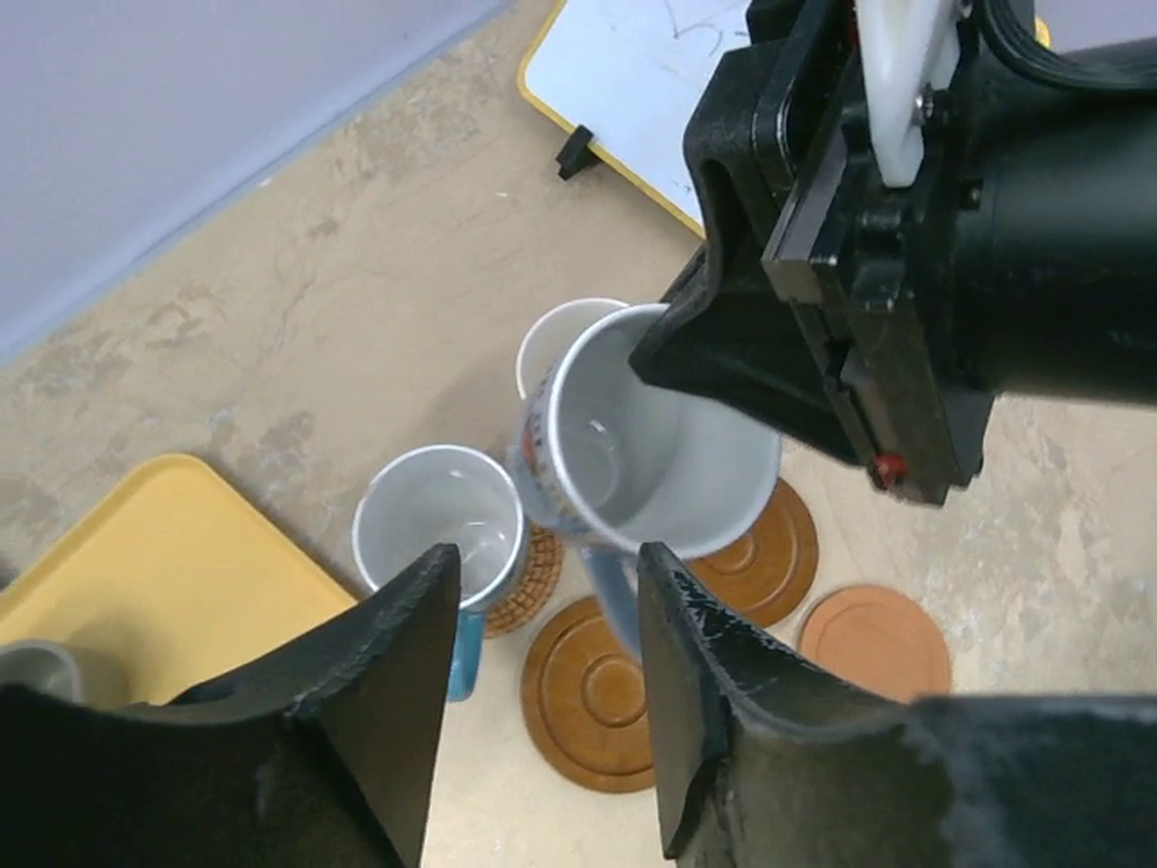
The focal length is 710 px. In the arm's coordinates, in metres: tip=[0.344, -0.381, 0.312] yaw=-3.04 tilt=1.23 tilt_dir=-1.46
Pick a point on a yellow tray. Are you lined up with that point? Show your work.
Yellow tray: at (174, 579)
Going straight down, the gripper lands at: (577, 673)
Error right in the picture: about -0.250 m
Error up in the picture: about 0.055 m
Picture right, in the arm's axes = (cos(yaw), sin(yaw)) = (cos(-3.04), sin(-3.04)) = (-0.995, -0.101)
Picture up, in the arm's axes = (-sin(yaw), cos(yaw)) = (0.101, -0.995)
Move = error right * picture right + error up * picture up = -0.250 * (-0.995, -0.101) + 0.055 * (0.101, -0.995) = (0.254, -0.029) m
New position = tip + move = (0.344, -0.381) + (0.254, -0.029) = (0.598, -0.410) m
Length of the move = sqrt(0.254^2 + (-0.029)^2) = 0.256 m
Lined up (within 0.02 m)? 0.256 >= 0.02, so no
